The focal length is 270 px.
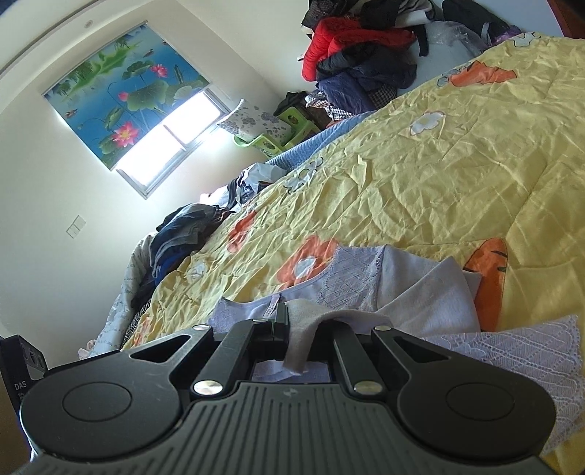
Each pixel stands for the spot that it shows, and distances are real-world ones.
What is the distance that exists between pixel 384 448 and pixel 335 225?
0.322m

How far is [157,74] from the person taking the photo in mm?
2021

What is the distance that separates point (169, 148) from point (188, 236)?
178.2 cm

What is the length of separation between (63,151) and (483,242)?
104.94 inches

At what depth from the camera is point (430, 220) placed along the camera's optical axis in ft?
0.752

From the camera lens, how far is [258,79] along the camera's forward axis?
2569 millimetres

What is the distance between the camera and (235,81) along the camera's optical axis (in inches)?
95.94

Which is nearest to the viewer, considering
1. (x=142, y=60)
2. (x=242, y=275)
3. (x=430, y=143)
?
(x=430, y=143)

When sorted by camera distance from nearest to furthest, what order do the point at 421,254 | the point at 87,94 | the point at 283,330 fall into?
the point at 283,330 < the point at 421,254 < the point at 87,94

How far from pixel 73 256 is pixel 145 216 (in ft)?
2.446

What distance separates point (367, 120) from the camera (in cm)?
53.5

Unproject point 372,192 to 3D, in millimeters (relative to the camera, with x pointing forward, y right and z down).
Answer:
(332, 107, -65)

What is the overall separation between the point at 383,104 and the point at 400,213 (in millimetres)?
1229

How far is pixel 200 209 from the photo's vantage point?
0.900 metres

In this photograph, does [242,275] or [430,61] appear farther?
[430,61]

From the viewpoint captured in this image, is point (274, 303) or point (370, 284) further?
point (274, 303)

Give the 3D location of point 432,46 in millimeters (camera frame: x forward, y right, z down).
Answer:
(995, 756, -1035)

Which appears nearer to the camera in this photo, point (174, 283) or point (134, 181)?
point (174, 283)

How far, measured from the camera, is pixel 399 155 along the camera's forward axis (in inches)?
13.92

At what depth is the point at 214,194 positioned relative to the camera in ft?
4.687

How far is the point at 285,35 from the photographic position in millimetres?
1927

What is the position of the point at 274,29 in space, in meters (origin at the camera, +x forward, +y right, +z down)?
(1.916, -0.132, -1.958)

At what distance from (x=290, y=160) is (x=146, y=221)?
1742 millimetres
